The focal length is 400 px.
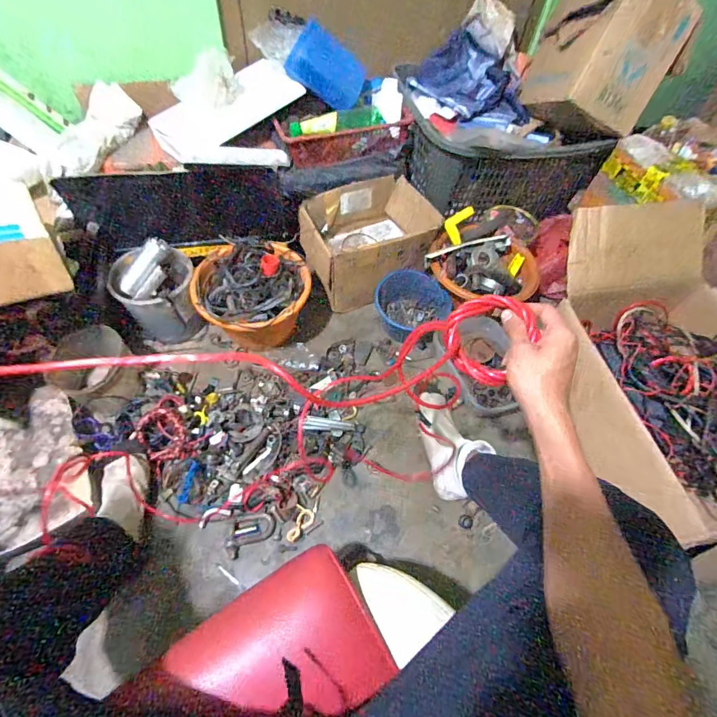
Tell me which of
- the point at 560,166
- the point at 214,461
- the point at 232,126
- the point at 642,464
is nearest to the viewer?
the point at 642,464

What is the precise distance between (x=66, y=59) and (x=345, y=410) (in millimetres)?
1040

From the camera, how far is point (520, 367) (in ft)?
1.33

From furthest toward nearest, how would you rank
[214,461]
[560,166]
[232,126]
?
[560,166]
[232,126]
[214,461]

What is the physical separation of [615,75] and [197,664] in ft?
4.26

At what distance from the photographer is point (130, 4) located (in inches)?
38.82

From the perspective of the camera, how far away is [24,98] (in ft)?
2.78

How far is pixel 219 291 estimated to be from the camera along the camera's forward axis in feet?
2.82

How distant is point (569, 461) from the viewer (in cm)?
37.1

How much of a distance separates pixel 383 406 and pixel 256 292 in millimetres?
378

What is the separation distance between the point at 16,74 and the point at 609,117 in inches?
52.41

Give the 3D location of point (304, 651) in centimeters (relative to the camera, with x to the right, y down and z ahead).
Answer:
(-6.8, 36.5, 50.0)

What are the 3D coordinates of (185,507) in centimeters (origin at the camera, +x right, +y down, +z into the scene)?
(-33.2, 28.5, 77.0)

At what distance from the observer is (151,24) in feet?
3.32

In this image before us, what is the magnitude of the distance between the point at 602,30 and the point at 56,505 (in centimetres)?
143.3

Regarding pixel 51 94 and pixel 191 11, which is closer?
pixel 51 94

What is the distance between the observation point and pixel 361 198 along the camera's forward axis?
106.1 centimetres

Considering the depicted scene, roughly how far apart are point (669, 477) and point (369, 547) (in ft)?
1.72

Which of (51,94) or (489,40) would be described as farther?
(489,40)

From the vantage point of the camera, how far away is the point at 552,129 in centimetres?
101.0

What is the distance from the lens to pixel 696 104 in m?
1.32

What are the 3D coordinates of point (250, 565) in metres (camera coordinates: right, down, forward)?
(-0.198, 0.379, 0.737)

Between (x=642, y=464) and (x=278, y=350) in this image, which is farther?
(x=278, y=350)
